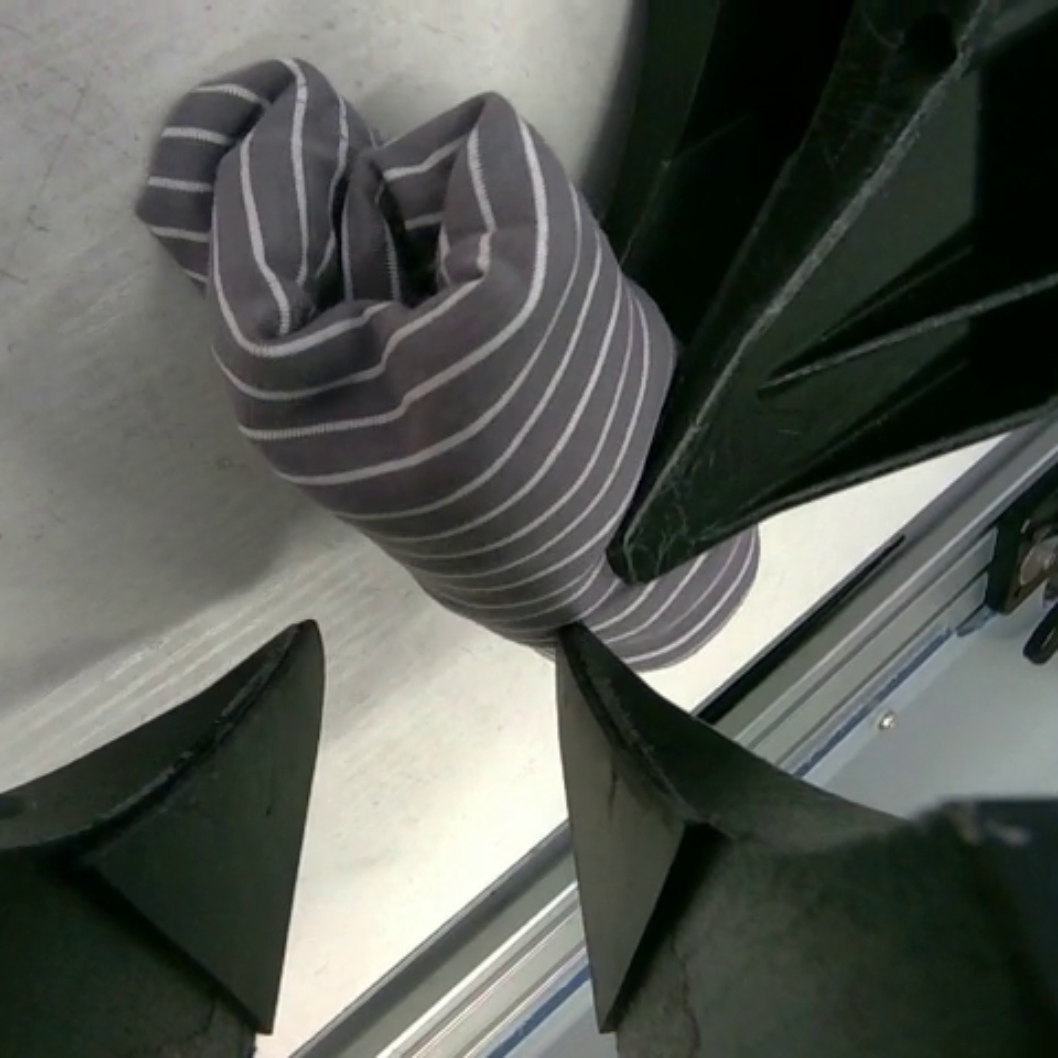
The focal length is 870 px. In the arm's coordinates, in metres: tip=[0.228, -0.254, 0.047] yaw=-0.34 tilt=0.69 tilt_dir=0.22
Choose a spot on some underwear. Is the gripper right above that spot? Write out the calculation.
Underwear: at (433, 378)
Going straight down, the gripper lands at: (351, 552)
Offset right in the image ≈ -0.008 m, ignoring height (the point only appears right of the landing spot because of the viewpoint)
Offset up in the image ≈ 0.053 m
Image right, in the arm's axes = (cos(yaw), sin(yaw)) = (cos(-0.34), sin(-0.34)) = (0.943, -0.333)
Image up, in the arm's axes = (-sin(yaw), cos(yaw)) = (0.333, 0.943)
Move = offset right · image right + offset up · image up = -0.008 · (0.943, -0.333) + 0.053 · (0.333, 0.943) = (0.010, 0.053) m
Target = tip + move = (0.228, -0.254) + (0.010, 0.053) = (0.238, -0.201) m
Length of the move = √(0.010² + 0.053²) = 0.054 m
Lined up (within 0.02 m)? 0.054 ≥ 0.02, so no
